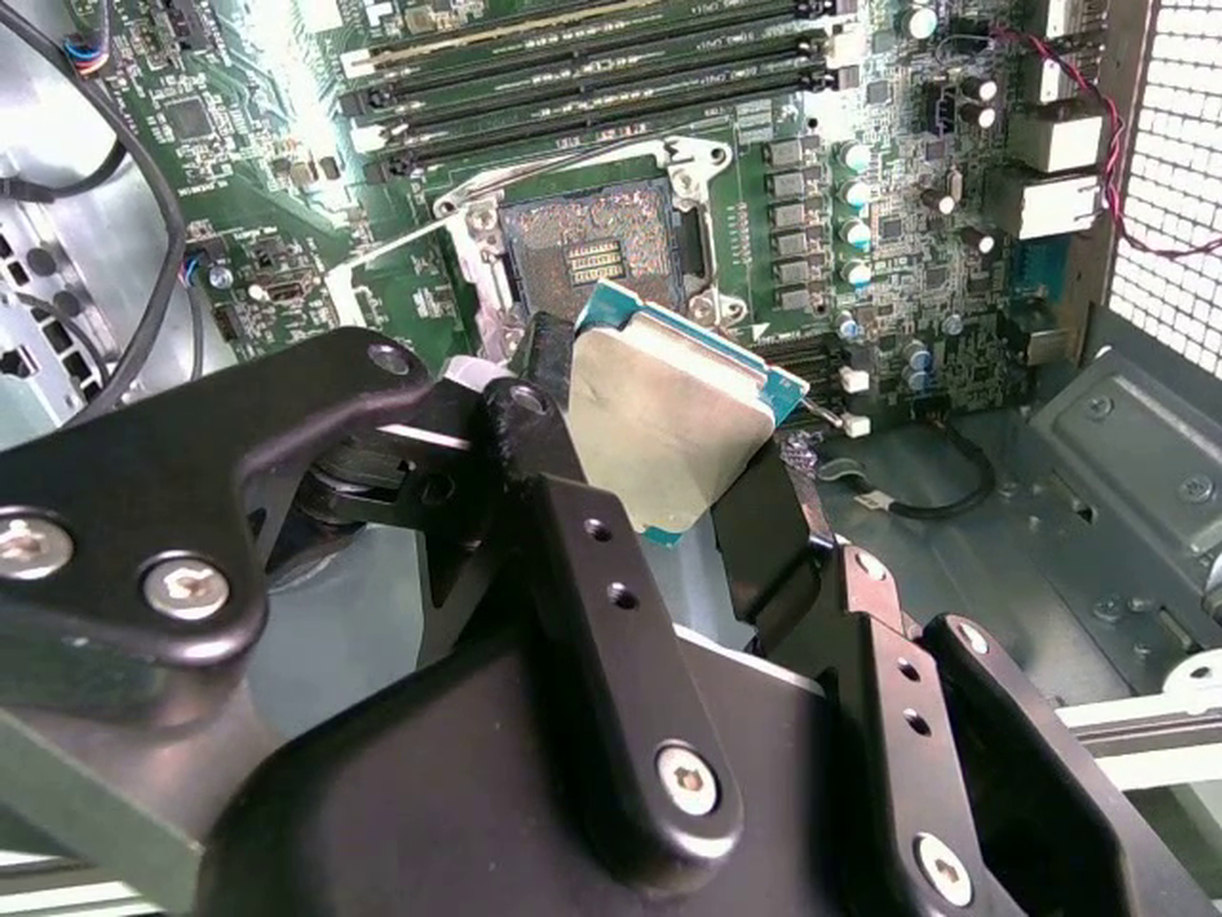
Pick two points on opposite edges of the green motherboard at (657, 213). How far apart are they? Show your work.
Actual span ≈ 27.8 cm
Edge pixels: (186, 213), (980, 213)
Apparent span = 980 - 186 = 794 px
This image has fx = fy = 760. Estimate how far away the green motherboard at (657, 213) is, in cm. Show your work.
Distance from the camera = focal length * actual span / apparent span = 760 * 27.8 / 794 = 26.6 cm
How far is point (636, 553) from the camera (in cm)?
9.0
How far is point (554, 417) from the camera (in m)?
0.117
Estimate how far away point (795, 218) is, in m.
0.262
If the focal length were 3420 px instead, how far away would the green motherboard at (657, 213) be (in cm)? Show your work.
Distance from the camera = focal length * actual span / apparent span = 3420 * 27.8 / 794 = 119.7 cm
